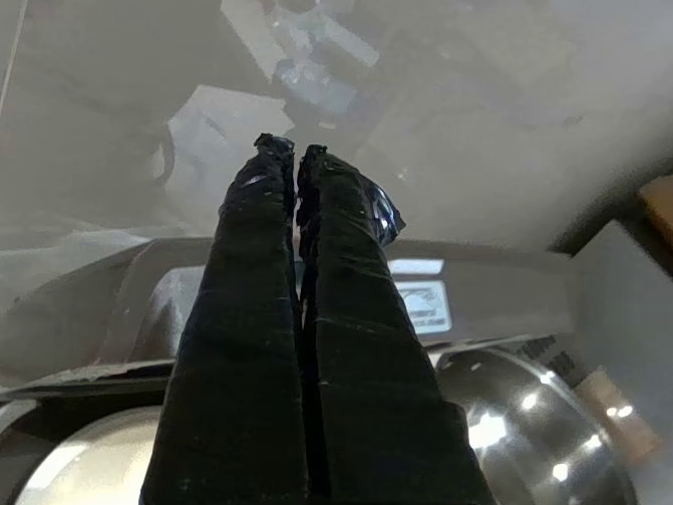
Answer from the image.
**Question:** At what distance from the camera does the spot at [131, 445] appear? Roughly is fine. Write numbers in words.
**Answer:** Forty-six centimetres

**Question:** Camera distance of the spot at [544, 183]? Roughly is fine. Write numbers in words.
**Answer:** Eighty-two centimetres

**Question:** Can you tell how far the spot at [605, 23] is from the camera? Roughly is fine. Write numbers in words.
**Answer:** Sixty-five centimetres

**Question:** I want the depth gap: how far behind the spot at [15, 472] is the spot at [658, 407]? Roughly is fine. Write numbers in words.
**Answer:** Forty centimetres

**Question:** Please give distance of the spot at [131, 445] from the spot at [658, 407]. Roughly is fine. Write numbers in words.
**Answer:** Sixty centimetres

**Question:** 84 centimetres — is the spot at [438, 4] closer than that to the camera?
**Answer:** Yes

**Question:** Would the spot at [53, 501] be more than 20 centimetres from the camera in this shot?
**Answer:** Yes

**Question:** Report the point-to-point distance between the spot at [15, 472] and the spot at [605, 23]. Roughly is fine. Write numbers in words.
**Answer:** Sixty-three centimetres

